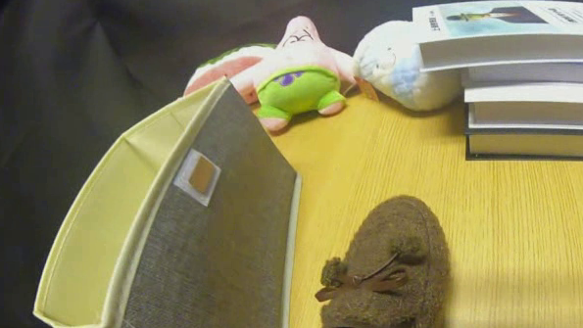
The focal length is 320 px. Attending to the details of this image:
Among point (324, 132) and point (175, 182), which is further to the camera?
point (324, 132)

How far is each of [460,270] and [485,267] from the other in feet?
0.070

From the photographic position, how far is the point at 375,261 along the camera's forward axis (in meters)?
0.182

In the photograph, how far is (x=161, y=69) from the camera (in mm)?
916

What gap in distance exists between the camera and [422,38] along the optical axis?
0.861 feet

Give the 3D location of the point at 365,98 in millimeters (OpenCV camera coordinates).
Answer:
(110, -120, 490)

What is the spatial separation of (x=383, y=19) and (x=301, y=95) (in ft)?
0.961

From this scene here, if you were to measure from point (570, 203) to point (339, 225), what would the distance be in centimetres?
22.7

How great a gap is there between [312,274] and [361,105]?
0.307 m

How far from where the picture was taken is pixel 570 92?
0.698ft

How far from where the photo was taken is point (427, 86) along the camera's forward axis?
1.148 ft

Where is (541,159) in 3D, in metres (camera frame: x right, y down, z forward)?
(0.244, -0.016, 0.251)

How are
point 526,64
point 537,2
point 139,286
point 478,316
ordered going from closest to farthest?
point 139,286
point 478,316
point 526,64
point 537,2

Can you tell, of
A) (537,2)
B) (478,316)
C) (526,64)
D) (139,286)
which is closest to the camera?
(139,286)

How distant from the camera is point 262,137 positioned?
1.153 ft

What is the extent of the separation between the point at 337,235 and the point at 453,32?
0.831 feet

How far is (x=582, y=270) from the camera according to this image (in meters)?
0.153

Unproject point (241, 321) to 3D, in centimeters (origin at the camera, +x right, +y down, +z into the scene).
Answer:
(-4.6, 12.8, 21.3)

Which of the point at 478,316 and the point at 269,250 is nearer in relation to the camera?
the point at 478,316

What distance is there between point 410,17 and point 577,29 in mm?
405

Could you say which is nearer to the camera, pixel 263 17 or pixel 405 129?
pixel 405 129

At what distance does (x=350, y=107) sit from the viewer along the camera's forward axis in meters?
0.490

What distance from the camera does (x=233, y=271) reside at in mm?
232
